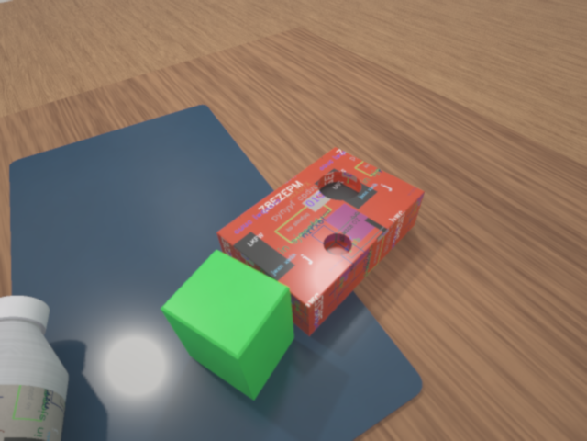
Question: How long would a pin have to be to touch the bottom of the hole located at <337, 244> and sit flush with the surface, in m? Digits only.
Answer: 0.008

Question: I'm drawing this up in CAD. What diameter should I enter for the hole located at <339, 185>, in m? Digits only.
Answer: 0.031

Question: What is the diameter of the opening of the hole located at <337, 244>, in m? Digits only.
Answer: 0.018

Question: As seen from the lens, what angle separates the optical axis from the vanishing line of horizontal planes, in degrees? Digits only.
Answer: 47

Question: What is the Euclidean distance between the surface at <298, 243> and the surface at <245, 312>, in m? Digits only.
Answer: 0.068

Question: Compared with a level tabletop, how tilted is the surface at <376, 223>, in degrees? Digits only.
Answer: 0

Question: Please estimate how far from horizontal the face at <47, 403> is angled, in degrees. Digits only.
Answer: 78

